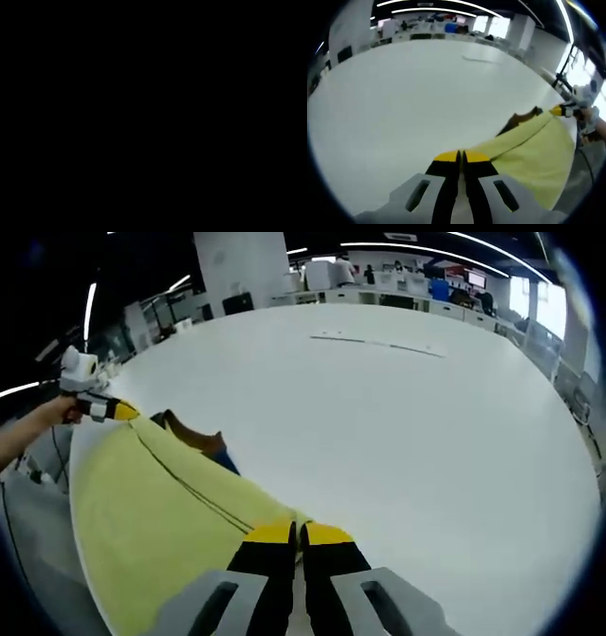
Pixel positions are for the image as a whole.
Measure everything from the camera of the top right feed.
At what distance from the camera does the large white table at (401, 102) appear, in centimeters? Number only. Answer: 16.6
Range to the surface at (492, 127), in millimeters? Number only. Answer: 167
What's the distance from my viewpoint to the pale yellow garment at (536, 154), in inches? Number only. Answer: 5.1
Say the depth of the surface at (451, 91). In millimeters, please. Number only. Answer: 214
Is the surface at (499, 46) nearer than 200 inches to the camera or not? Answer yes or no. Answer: Yes.
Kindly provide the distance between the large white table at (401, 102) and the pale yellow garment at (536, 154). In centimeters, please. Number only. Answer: 27.4
